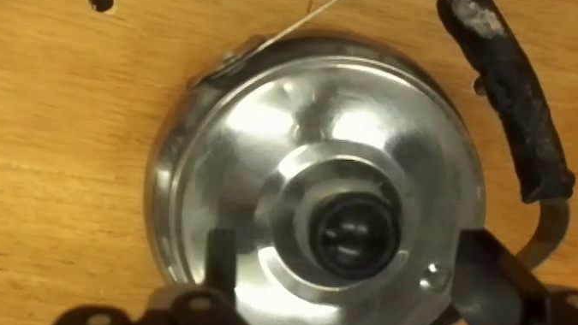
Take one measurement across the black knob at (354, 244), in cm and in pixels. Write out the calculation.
Real size ≈ 2.5 cm
Opposite edges: (354, 192), (354, 279)
Size in pixels = 279 - 192 = 87 px
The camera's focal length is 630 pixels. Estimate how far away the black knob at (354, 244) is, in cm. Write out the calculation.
Distance from the camera = focal length × real size / size in pixels = 630 × 2.5 / 87 = 18.1 cm
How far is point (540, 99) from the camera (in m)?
0.20
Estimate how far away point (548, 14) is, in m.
0.25
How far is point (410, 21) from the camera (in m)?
0.25
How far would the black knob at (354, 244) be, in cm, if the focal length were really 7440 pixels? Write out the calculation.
Distance from the camera = focal length × real size / size in pixels = 7440 × 2.5 / 87 = 213.8 cm
